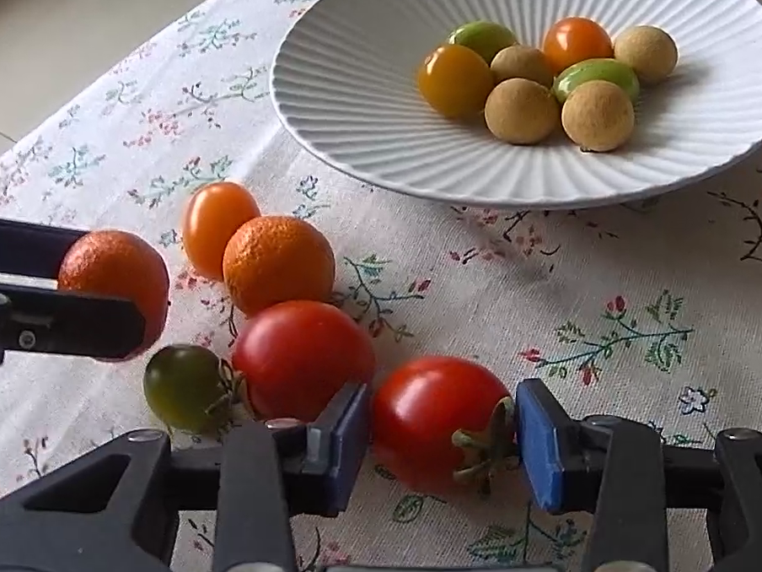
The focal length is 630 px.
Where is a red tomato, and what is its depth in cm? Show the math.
Position in the image: (297, 352)
Opposite edges: (247, 392), (353, 321)
Span in pixels = sqrt((353 - 247)^2 + (392 - 321)^2) = 128 px
Physical span ≈ 3.5 cm
Distance = focal length * physical span / span in pixels = 630 * 3.5 / 128 = 17.2 cm
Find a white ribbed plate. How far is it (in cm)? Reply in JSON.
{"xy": [343, 73], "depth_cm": 25.0}
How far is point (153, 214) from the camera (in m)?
0.253
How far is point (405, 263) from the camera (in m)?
0.216
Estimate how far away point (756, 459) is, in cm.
7.9
